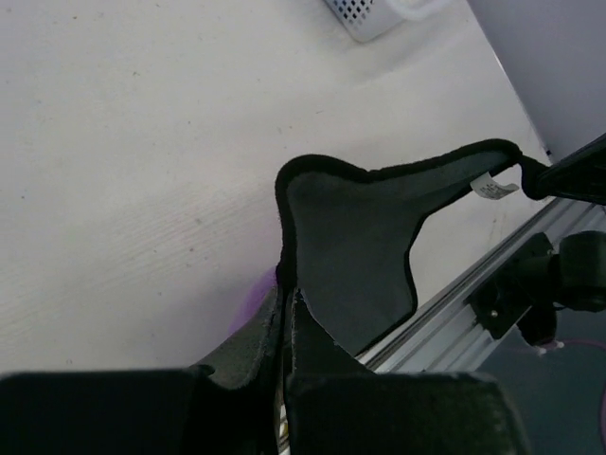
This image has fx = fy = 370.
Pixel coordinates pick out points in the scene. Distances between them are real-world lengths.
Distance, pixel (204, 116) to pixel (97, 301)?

Around 21.0 cm

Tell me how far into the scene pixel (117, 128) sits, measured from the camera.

Around 35.2 cm

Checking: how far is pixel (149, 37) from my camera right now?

Around 38.4 cm

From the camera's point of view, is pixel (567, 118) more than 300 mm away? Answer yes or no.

Yes

